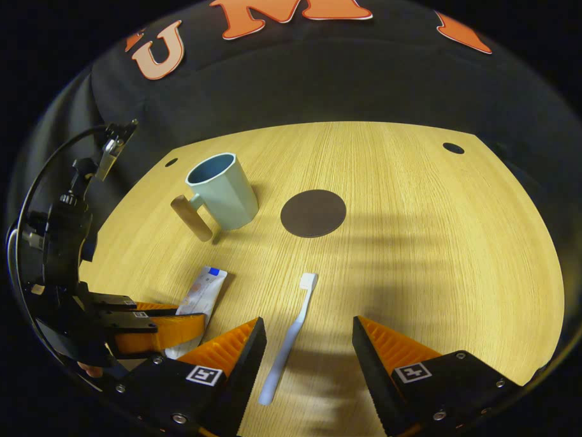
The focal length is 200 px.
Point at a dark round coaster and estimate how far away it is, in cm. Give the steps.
Location: (312, 213)
Edge pixels: (280, 213), (345, 213)
Size in the image = 345 - 280 = 65 px
Actual size ≈ 7.7 cm
Depth = focal length * actual size / size in the image = 200 * 7.7 / 65 = 23.7 cm
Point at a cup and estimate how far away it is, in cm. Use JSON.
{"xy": [216, 178], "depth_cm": 18.1}
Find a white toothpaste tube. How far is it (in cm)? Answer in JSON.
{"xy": [202, 296], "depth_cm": 17.9}
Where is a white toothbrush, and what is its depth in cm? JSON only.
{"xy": [310, 277], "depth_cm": 18.4}
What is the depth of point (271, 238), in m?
0.23
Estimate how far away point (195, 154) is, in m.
0.48
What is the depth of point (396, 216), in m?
0.22
